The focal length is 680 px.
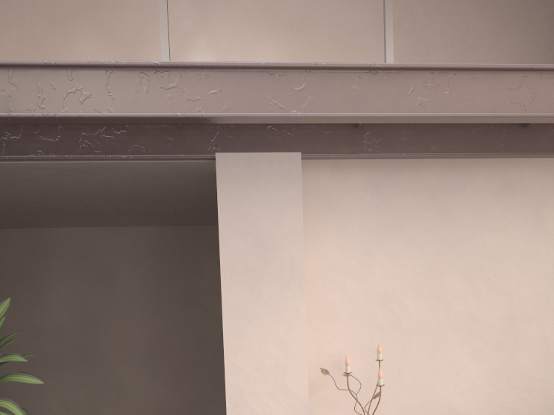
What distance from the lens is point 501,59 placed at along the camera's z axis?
220 inches

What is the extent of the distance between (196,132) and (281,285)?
856 mm

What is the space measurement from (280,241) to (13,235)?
3.29m

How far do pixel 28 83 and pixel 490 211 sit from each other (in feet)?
7.26

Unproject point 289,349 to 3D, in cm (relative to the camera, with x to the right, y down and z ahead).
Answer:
(6, 67, 319)

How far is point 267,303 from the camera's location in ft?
10.6

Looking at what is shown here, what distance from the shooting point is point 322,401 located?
11.0 feet

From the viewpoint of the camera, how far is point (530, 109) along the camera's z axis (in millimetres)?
2879

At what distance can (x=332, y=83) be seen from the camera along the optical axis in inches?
112

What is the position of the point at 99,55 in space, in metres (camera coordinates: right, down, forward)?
(-1.28, -1.06, 5.40)

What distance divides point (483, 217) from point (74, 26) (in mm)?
3404

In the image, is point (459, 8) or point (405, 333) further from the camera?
point (459, 8)

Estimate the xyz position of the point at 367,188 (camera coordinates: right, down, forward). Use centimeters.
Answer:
(45, -9, 352)

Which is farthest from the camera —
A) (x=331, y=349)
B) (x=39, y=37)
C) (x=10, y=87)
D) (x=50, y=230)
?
(x=50, y=230)

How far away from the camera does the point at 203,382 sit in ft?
18.5

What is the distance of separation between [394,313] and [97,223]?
300 cm

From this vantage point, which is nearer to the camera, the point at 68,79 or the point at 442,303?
the point at 68,79

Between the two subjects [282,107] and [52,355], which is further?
[52,355]

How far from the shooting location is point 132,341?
18.6 feet

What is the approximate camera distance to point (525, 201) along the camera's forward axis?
3.56 meters

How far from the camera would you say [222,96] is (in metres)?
2.81

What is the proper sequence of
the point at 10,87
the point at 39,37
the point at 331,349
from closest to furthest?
the point at 10,87 < the point at 331,349 < the point at 39,37

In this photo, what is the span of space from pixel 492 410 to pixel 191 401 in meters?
2.98
